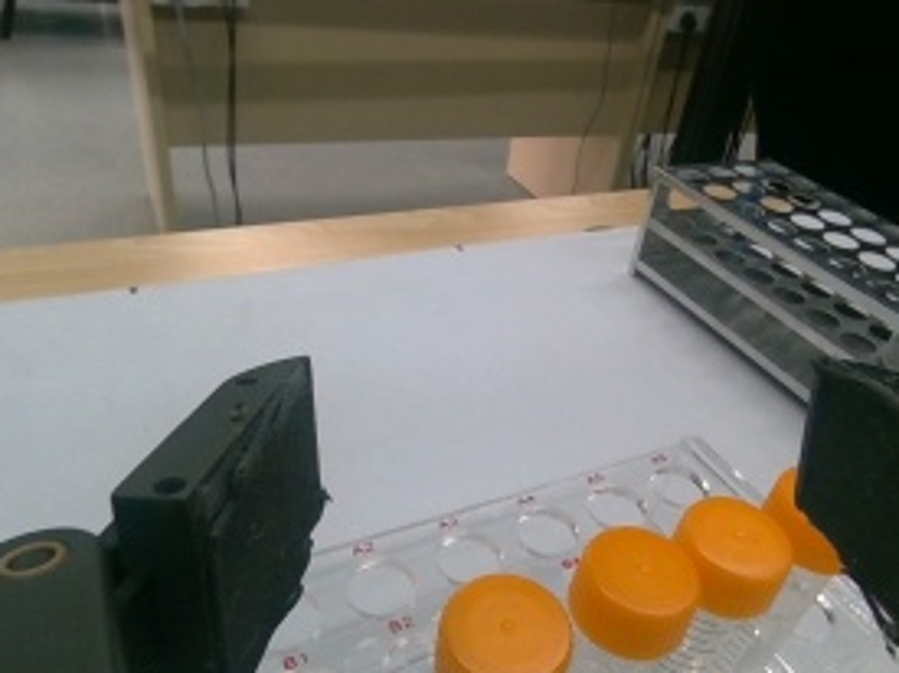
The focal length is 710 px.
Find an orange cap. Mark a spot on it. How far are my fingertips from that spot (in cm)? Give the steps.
Where the fingertips would meet: at (549, 404), depth ≈ 11.2 cm
Orange cap: at (505, 648), depth ≈ 10.5 cm
Ahead = object depth - fingertip depth = 10.5 - 11.2 = -0.7 cm
Right of the fingertips ≈ -0.7 cm
Down from the fingertips ≈ 3.6 cm
Straight-line distance = √(ahead² + right² + down²) = √((-0.7)² + (-0.7)² + 3.6²) = 3.7 cm
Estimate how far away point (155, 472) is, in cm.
6.8
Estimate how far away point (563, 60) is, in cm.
167.7
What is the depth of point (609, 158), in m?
1.888
